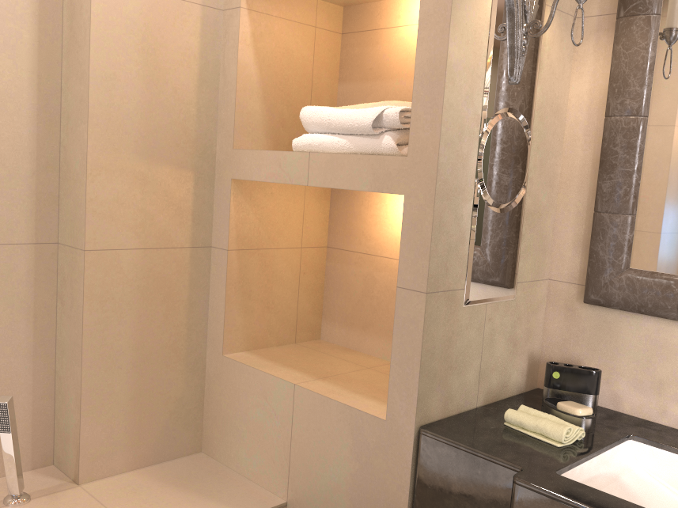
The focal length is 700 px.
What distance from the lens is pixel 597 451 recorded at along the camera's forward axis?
1.40 metres

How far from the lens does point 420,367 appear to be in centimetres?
145

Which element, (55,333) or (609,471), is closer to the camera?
(609,471)

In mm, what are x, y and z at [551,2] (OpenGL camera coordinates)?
(486, 574, -1614)

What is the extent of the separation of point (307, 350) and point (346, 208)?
44 cm

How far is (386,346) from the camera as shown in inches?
79.1

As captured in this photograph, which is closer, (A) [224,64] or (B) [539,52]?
(B) [539,52]

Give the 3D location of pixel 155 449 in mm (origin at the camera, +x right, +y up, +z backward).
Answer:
(-504, -538, -1916)

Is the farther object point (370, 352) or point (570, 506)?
point (370, 352)

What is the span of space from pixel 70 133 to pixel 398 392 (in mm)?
1019

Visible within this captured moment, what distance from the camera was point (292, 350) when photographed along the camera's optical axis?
6.72 ft

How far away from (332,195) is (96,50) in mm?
797

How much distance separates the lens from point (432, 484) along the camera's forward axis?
143 centimetres

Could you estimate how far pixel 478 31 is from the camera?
56.4 inches

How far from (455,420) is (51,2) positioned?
1377mm

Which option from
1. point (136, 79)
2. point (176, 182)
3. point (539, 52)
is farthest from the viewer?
point (176, 182)

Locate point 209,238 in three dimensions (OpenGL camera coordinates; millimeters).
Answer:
(-361, 43, -1949)

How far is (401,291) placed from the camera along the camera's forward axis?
4.84 feet

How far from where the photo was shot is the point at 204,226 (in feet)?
6.34

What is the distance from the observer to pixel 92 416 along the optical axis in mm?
1771

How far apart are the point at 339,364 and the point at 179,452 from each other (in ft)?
1.71

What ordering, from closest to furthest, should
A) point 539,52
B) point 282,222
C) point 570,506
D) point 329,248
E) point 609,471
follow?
point 570,506, point 609,471, point 539,52, point 282,222, point 329,248

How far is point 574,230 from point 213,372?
1041 millimetres
